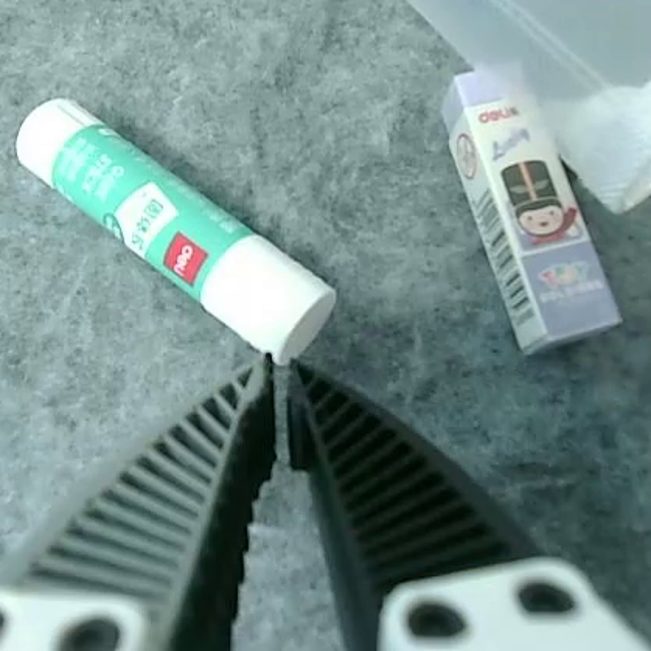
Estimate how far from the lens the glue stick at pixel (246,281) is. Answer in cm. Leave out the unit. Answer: 15.7
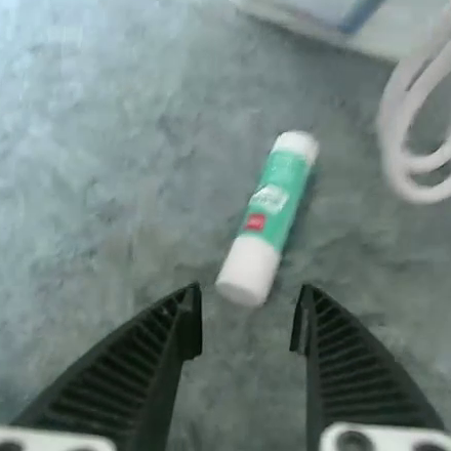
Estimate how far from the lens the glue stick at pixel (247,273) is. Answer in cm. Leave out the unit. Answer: 17.8
